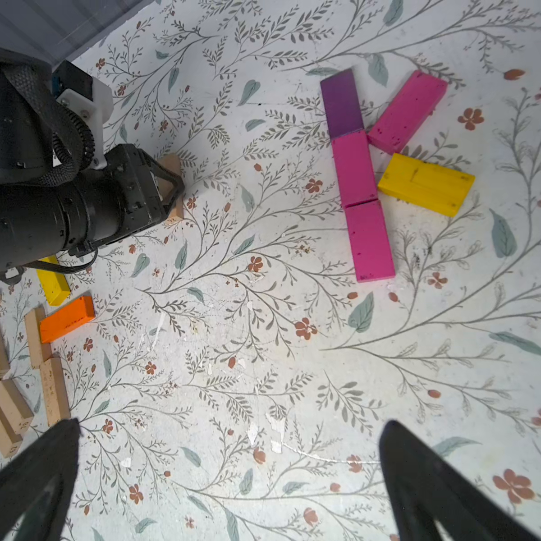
1. Would cropping away the left half of this picture keep the slanted pink block at (357,185) in view?
yes
2. If a vertical crop line were drawn between the purple block at (339,85) and the slanted yellow block at (432,186), which side, right or left, should you keep to retain the slanted yellow block at (432,186)?
right
3. Would shoving the angled pink block at (420,94) rightward bring it closer to the middle of the picture?
no
4. If the image were spun half a turn in its own plane, would the purple block at (339,85) lie to the left or right of the slanted yellow block at (432,186)?
right
